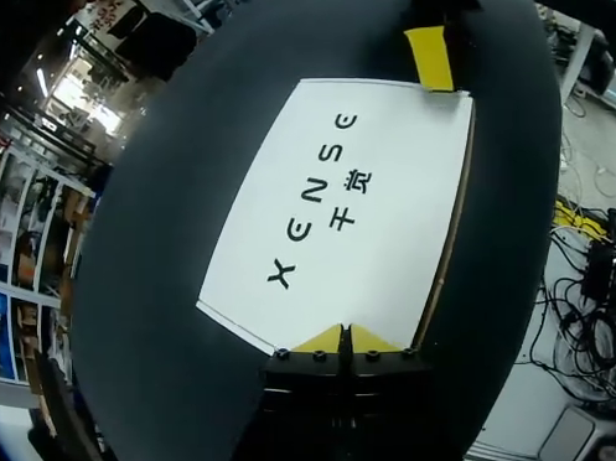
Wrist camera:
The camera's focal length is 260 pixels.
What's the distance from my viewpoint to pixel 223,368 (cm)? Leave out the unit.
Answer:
20.1
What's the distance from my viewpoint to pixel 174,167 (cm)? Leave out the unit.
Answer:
32.1
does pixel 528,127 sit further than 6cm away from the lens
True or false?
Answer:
True
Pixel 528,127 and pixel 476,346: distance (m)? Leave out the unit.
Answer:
0.181
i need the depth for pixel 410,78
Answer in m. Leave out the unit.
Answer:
0.209
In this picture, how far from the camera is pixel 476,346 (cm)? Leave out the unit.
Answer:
12.8
